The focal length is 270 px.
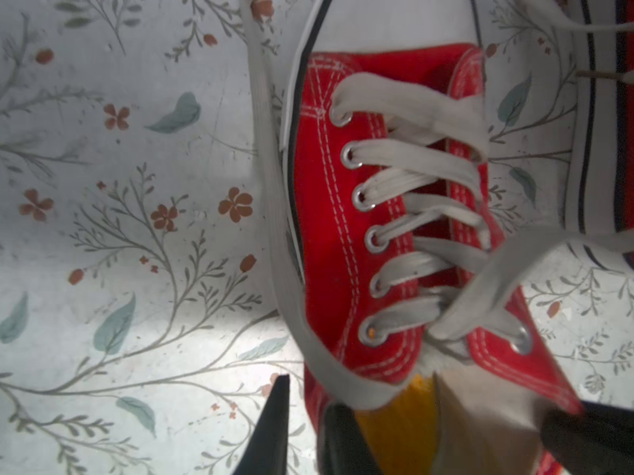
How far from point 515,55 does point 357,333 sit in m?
0.179

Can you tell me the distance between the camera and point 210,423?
141mm

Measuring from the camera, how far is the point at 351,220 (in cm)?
9.5

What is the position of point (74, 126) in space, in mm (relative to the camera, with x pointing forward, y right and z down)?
(120, -115, -50)

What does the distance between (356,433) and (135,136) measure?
147mm

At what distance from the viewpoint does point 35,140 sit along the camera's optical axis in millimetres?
118

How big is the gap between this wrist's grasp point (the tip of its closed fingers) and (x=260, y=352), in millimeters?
56

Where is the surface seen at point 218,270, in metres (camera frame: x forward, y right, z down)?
(0.137, -0.052, 0.016)

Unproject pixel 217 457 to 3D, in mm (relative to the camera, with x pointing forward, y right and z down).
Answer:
(143, -55, 113)

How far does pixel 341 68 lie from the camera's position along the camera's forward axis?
0.097 metres

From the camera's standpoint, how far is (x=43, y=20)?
11.5 centimetres

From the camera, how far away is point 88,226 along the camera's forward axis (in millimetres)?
124

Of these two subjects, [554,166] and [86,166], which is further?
[554,166]

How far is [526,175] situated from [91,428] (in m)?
0.274

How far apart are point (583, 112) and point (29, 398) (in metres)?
0.334

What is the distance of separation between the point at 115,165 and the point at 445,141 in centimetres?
14.9

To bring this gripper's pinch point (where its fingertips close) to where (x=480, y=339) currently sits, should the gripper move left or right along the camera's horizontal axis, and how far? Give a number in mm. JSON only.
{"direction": "right", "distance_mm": 55}

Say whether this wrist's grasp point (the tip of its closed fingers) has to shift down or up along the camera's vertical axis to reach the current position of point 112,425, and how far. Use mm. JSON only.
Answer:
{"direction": "down", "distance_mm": 41}

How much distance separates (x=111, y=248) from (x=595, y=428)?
19.7cm

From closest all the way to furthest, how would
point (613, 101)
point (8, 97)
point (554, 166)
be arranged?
1. point (8, 97)
2. point (613, 101)
3. point (554, 166)

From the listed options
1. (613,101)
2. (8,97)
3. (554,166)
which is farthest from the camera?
(554,166)

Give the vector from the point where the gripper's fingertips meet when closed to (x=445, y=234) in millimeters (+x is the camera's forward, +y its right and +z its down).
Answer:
(2, 50, -51)

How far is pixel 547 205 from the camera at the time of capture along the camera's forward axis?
171 millimetres

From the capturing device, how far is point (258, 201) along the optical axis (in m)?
0.138

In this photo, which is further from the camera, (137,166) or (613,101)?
(613,101)

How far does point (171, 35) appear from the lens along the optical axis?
126 millimetres

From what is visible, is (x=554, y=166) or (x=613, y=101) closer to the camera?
(x=613, y=101)
